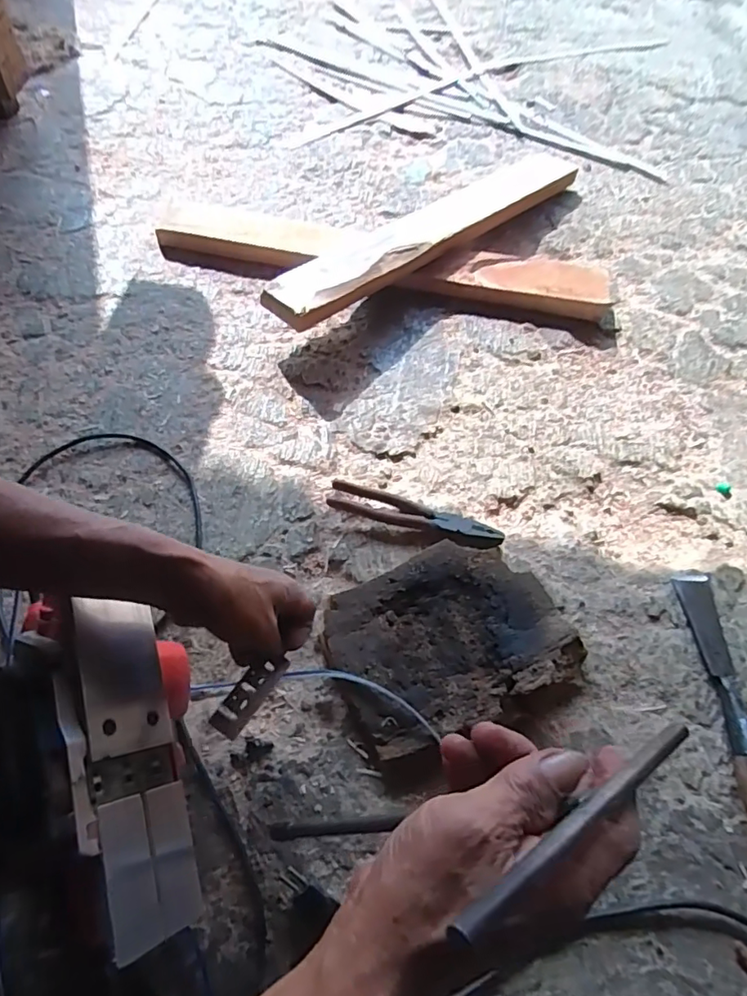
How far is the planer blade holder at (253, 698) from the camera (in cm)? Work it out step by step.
Opposite edges: (284, 657), (224, 736)
True span across the line of sight ~ 7.9 cm
Span in the image = sqrt((284 - 224)**2 + (736 - 657)**2) = 99 px
Focal length ~ 540 px
Depth = focal length * true span / span in the image = 540 * 7.9 / 99 = 43.1 cm
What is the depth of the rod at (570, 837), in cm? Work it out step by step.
Opposite edges: (456, 939), (684, 727)
True span across the line of sight ~ 13.2 cm
Span in the image = sqrt((684 - 456)**2 + (939 - 727)**2) = 311 px
Depth = focal length * true span / span in the image = 540 * 13.2 / 311 = 22.9 cm
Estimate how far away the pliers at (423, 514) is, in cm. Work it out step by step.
Opposite edges: (333, 489), (504, 538)
True span across the line of sight ~ 20.2 cm
Span in the image = sqrt((504 - 333)**2 + (538 - 489)**2) = 178 px
Depth = focal length * true span / span in the image = 540 * 20.2 / 178 = 61.3 cm
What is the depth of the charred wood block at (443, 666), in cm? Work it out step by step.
Opposite edges: (343, 699), (551, 596)
True span across the line of sight ~ 23.1 cm
Span in the image = sqrt((551 - 343)**2 + (699 - 596)**2) = 232 px
Depth = focal length * true span / span in the image = 540 * 23.1 / 232 = 53.8 cm
